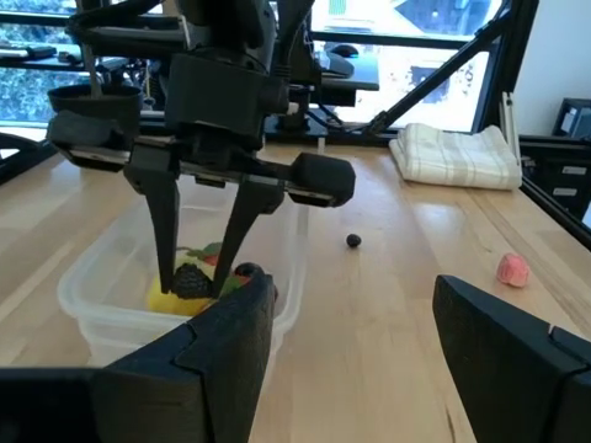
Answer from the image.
- What is the true 3D distance from the surface at <578, 91> to the surface at <565, 87>, in centimetres? A rough figure will do. Just the number.
= 9
- How much is the distance from the surface at <235, 422> to the surface at <212, 74>, in centimetres? A rough figure will do. Just the number.
= 19
- Which is more close to camera, the surface at <212, 74> or the surface at <434, 151>?
= surface at <212, 74>
- How far is the surface at <565, 87> beyond the surface at <235, 422> as seen from the camera, in centimetres? A rough figure will do. Just the number.
= 234
